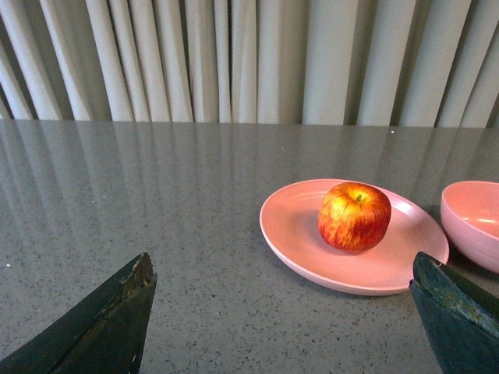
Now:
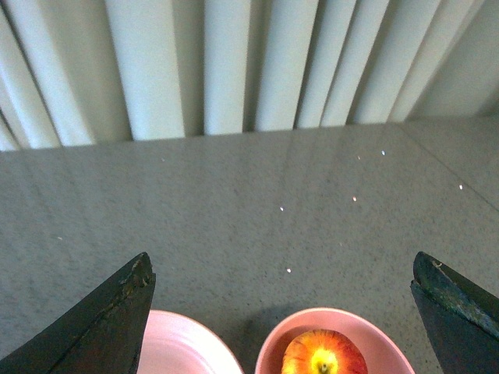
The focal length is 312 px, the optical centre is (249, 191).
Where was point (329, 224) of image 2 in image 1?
[477, 178]
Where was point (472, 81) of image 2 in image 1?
out of view
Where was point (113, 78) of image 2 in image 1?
[300, 79]
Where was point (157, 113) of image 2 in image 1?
[326, 105]
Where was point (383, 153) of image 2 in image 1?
out of view
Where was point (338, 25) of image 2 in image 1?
[484, 34]
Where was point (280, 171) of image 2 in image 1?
[425, 149]
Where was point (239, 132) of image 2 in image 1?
[386, 128]
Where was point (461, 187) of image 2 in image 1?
out of view
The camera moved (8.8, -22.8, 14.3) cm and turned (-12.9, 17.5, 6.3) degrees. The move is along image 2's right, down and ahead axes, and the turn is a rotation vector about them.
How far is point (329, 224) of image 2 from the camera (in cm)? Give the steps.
Match in image 1: (477, 178)
Lens distortion: small
Corrected for the turn = (477, 178) rotated by (12.9, -17.5, -6.3) degrees = (354, 95)
Parallax in y = 95 - 224 = -129 px
Pixels from centre = 95 - 191 = -96 px
Depth = (focal length * move down - pixels from centre * move ahead) / parallax = (312 * (-22.8) - (-96) * 14.3) / (-129) = (-7113.6 - (-1372.8)) / (-129) = -5740.8 / (-129) = 44.5 cm
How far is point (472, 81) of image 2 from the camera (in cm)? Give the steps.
Match in image 1: out of view, so can't triangulate
Depth: about 70.6 cm
